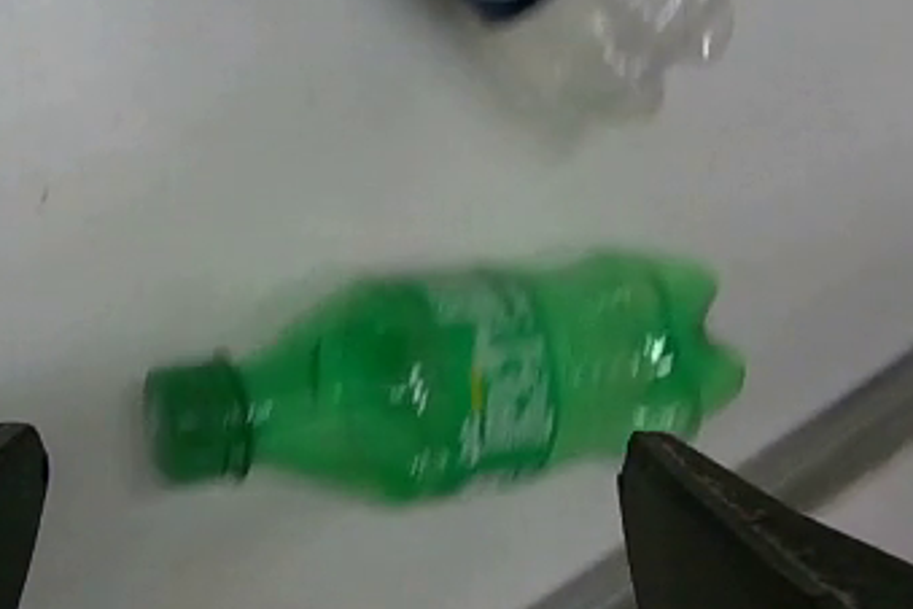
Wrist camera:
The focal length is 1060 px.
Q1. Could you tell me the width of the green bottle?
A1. approx. 5.3 cm

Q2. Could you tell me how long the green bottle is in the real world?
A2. approx. 15.3 cm

